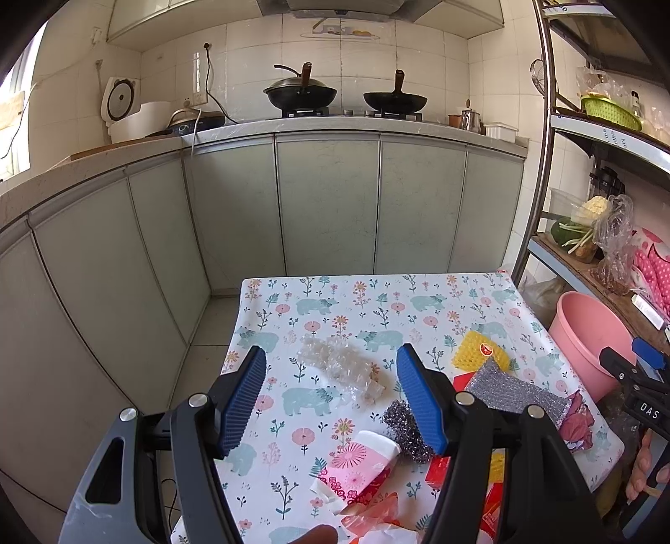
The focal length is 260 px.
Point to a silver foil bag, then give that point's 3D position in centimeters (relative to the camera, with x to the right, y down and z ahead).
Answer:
(511, 391), at (18.1, 10.9, 20.0)

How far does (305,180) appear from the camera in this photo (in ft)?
3.048

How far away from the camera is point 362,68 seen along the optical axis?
3.597 ft

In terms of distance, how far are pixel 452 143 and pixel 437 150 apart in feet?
0.259

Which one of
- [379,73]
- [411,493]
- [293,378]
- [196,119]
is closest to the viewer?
[411,493]

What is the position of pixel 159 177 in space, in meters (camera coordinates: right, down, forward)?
(-0.575, -0.355, 0.661)

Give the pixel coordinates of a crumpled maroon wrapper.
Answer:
(580, 421)

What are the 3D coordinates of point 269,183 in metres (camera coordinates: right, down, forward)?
(-0.246, -0.387, 0.919)

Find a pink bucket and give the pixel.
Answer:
(586,335)

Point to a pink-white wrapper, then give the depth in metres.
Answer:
[360, 465], 0.176 metres

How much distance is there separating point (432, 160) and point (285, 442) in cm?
106.9

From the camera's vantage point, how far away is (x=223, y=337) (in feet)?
3.238

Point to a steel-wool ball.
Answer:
[404, 431]

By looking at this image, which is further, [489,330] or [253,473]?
[489,330]

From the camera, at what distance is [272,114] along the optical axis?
1214mm

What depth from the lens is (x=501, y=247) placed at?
1.184 meters

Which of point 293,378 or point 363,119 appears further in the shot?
point 363,119

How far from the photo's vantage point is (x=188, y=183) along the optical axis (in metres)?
0.859

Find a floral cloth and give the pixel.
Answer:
[377, 301]

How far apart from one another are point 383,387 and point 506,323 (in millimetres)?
261

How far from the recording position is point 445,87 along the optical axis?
1165mm

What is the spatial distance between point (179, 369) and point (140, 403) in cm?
28.3

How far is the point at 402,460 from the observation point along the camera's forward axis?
0.203 metres
